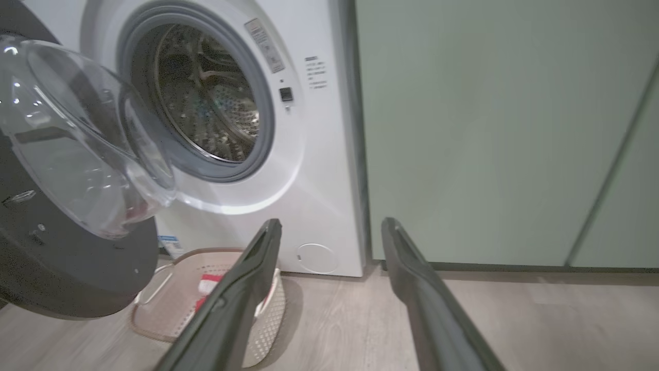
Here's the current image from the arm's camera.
Ranking the gasket at (263, 129) and pixel (551, 51) by depth, the farther comes out as the gasket at (263, 129).
The z-distance from the camera to pixel (71, 356) is 0.63 meters.
The estimated depth of pixel (461, 172) from the camera is 0.47 meters.
The depth of pixel (503, 285) is 0.64 meters.
The depth of pixel (351, 32) is 0.39 meters.
For pixel (369, 261) versus pixel (324, 230), the deeper object is pixel (369, 261).
